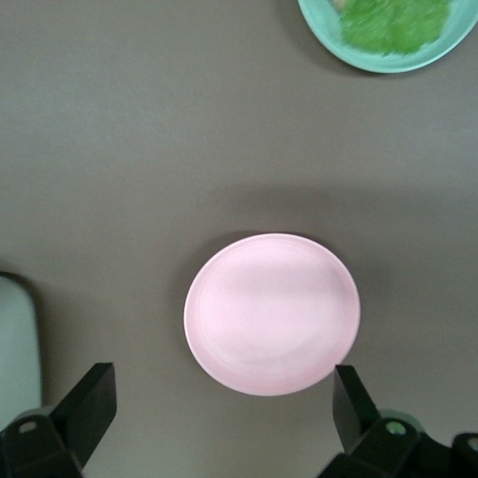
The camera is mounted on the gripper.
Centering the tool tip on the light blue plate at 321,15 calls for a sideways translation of 3in to the right.
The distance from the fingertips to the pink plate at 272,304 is 12in.
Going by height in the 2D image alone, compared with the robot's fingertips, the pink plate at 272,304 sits higher.
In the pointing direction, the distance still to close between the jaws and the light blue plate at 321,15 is 9in.
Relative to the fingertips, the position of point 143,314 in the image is higher.
